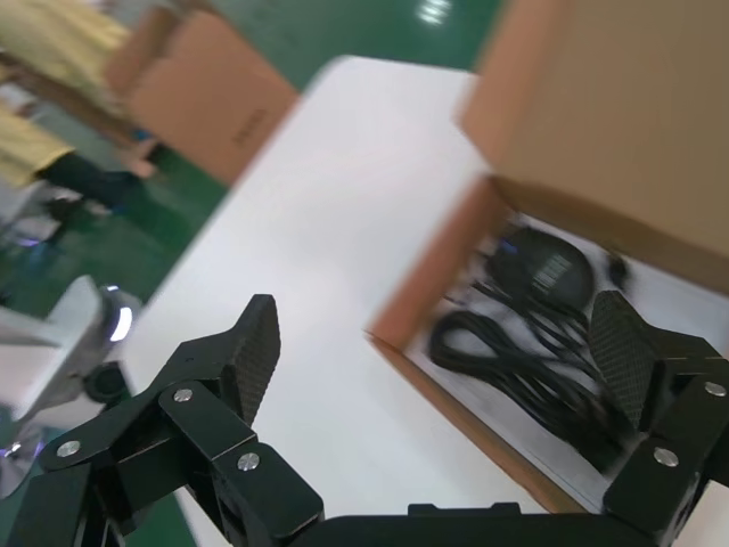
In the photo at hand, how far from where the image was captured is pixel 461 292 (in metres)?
0.435

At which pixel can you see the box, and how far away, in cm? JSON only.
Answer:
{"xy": [433, 275], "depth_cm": 42.3}

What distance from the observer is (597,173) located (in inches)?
12.23

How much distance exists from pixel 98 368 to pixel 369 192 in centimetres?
208.9

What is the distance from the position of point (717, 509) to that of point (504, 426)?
140 mm

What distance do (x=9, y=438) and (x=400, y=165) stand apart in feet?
10.512

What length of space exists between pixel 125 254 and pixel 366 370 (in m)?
2.767

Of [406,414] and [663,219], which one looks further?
[406,414]

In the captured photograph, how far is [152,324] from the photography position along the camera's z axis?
0.786 m

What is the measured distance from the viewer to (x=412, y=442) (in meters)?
0.414

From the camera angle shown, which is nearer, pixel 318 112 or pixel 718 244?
pixel 718 244

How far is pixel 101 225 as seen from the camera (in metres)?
3.325

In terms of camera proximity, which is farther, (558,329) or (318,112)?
(318,112)

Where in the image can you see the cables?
[534, 360]

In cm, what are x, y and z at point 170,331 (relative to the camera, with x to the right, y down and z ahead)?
(-27.9, 8.3, 74.2)

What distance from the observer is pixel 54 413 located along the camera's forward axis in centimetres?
218.8

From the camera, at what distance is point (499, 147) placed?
36.9cm

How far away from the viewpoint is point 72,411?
223.2 centimetres

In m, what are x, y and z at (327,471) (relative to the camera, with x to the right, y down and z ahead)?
(-0.033, 0.181, 0.457)
